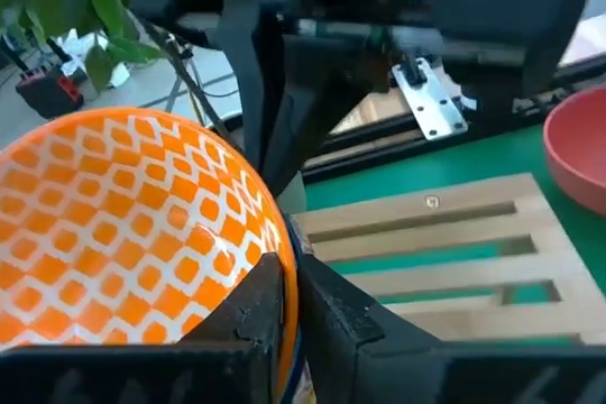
To be in line with the small bowl seen at column 578, row 125, the fingertips should slide 31.5cm right.
For the fingers to line up with the orange patterned bowl seen at column 109, row 228, the hand should shift 7.6cm left.
The image puts the orange patterned bowl seen at column 109, row 228 at a depth of 16.2cm.
